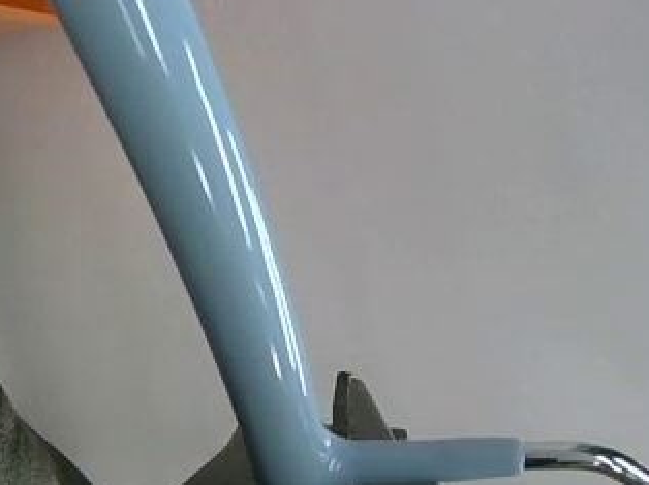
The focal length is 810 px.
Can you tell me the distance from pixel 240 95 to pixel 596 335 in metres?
0.471

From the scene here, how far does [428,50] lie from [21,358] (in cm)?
57.4

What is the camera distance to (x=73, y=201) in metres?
0.926

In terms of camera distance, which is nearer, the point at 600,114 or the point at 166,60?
the point at 166,60

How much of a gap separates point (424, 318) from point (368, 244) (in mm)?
102

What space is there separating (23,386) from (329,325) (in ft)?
1.170

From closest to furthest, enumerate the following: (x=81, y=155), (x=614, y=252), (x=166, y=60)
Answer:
(x=166, y=60)
(x=614, y=252)
(x=81, y=155)

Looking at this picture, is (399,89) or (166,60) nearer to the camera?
(166,60)

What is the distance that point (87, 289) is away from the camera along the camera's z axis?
916 millimetres

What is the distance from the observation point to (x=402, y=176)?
0.897 m

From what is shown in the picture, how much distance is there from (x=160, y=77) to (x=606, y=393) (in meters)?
0.868

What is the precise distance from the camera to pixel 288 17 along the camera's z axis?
93.1 cm

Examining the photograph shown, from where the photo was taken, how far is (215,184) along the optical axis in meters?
0.069

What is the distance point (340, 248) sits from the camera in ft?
2.942

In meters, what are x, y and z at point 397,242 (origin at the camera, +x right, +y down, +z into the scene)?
(0.080, 0.001, 0.891)

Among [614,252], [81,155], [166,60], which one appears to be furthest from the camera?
[81,155]

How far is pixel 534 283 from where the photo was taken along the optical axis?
2.862 feet

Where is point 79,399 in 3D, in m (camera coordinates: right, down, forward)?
(-0.278, 0.178, 0.907)

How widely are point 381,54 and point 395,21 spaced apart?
4.0cm

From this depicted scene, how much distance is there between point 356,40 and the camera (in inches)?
36.16

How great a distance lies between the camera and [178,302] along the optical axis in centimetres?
90.8

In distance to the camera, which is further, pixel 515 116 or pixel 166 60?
pixel 515 116

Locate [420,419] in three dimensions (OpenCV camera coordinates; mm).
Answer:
(104, 193, 869)
